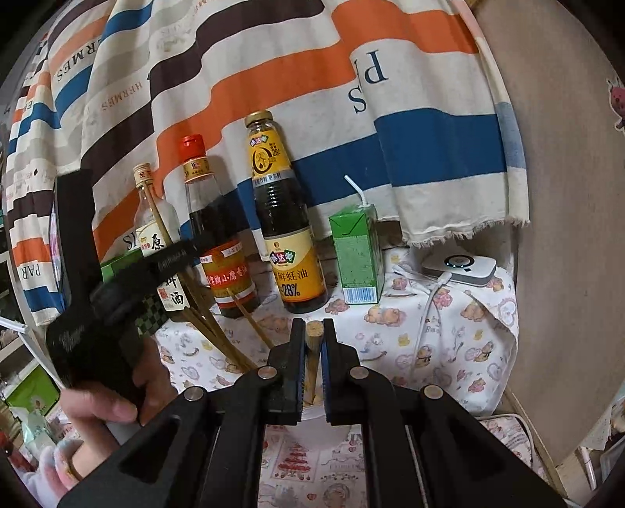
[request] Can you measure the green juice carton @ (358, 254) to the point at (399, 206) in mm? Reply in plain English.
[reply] My estimate is 74 mm.
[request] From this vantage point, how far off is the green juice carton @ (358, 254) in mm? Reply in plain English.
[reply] Close to 257 mm.
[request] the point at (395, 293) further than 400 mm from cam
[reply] No.
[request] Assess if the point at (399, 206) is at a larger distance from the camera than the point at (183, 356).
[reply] No.
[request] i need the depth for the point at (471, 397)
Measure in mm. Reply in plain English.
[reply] Maybe 291 mm.
